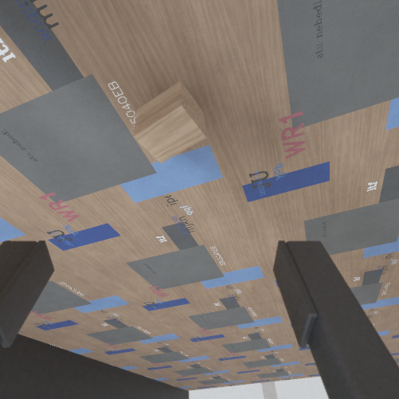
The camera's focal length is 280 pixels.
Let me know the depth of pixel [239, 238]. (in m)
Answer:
The depth is 0.368 metres.
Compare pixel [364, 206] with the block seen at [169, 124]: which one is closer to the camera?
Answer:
That would be the block seen at [169, 124].
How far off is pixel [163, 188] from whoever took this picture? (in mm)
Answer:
Pixel [163, 188] sits about 288 millimetres away.
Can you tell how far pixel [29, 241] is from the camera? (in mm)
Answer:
92 millimetres.
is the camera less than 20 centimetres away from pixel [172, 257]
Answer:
no
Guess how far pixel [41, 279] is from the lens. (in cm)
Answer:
About 9.0 centimetres from the camera.
